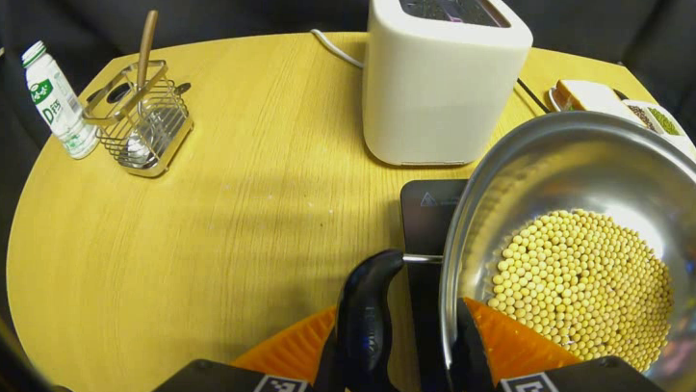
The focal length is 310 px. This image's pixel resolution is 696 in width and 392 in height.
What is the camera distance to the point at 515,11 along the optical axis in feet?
1.527

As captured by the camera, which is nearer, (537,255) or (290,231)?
(537,255)

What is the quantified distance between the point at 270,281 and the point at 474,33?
0.263 m

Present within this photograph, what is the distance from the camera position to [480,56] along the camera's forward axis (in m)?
0.174

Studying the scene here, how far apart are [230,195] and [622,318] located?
0.360 metres

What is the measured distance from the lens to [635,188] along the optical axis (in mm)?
170

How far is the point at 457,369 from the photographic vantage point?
9.2cm

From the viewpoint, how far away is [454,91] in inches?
8.10

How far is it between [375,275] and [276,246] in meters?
0.156

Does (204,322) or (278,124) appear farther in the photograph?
(278,124)

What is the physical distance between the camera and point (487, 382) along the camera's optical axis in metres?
0.071

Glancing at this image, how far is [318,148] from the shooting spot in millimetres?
322

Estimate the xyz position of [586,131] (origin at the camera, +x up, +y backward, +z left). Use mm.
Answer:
(46, -156, -158)

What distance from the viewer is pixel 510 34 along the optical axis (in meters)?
0.166

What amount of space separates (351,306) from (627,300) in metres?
0.207

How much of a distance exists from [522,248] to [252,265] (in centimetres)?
21.2

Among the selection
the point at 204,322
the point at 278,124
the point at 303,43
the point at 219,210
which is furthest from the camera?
the point at 303,43

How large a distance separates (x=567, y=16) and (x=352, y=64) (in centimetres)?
53.8

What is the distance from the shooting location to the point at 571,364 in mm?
67

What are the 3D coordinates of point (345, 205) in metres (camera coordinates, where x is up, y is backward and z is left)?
(-0.010, -0.284, 0.003)

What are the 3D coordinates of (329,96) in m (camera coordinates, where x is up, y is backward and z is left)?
(0.140, -0.368, 0.026)

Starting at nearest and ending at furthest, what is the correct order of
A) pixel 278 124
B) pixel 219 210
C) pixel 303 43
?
pixel 219 210 → pixel 278 124 → pixel 303 43

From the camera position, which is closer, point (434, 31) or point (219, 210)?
point (434, 31)
